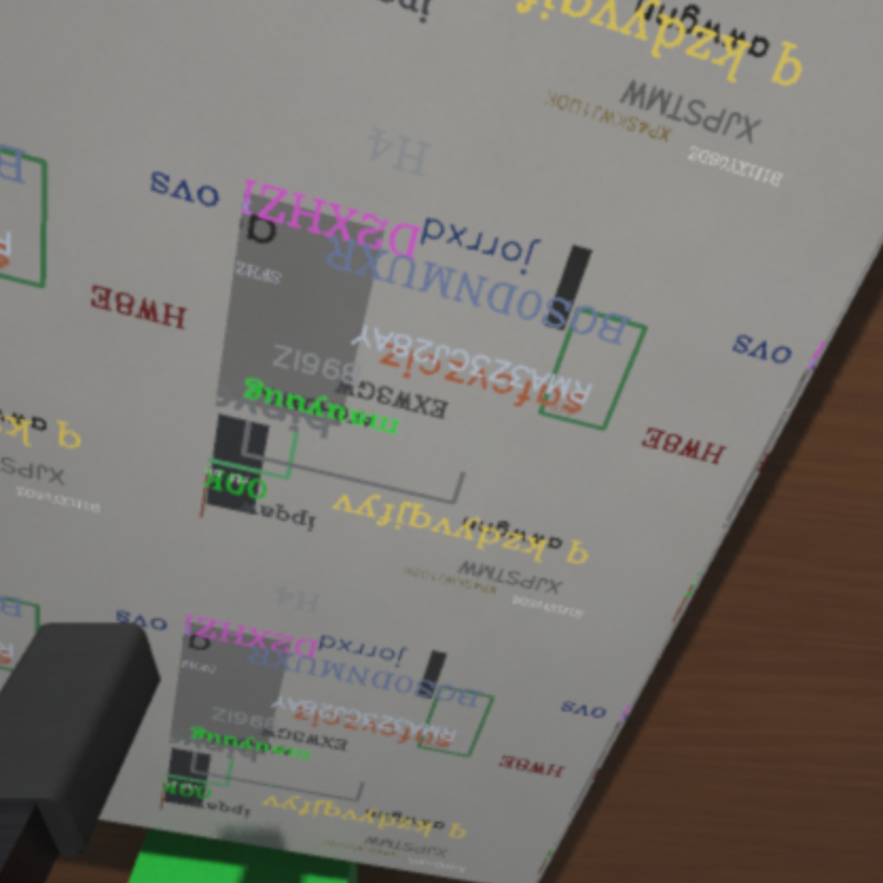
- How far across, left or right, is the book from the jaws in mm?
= left: 34
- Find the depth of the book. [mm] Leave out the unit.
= 120
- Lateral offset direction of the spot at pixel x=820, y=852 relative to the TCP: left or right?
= right
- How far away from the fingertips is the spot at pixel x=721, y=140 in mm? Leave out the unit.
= 56
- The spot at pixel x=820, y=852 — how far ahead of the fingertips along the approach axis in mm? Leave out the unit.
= 65
